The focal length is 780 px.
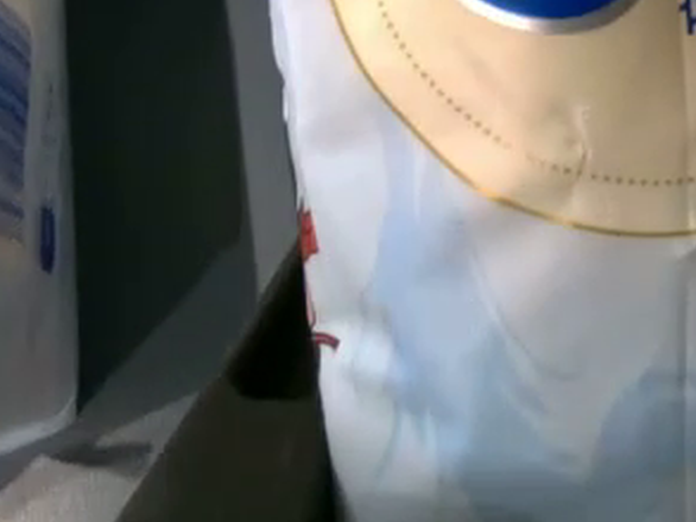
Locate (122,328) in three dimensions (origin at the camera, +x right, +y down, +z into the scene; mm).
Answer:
(-48, 14, 186)

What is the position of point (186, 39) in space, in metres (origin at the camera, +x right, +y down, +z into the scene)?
(-0.037, -0.053, 0.192)

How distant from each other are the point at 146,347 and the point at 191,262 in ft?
0.068

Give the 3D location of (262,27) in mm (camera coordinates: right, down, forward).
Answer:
(-20, -58, 194)

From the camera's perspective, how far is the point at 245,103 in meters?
0.192

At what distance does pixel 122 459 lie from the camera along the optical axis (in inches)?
7.21

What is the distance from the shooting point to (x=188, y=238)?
0.189 metres

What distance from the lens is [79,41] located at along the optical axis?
0.624 feet

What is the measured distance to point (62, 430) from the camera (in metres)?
0.182

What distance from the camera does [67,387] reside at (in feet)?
0.524

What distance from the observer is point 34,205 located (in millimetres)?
115

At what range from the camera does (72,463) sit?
182 millimetres

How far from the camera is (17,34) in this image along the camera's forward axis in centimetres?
10.7
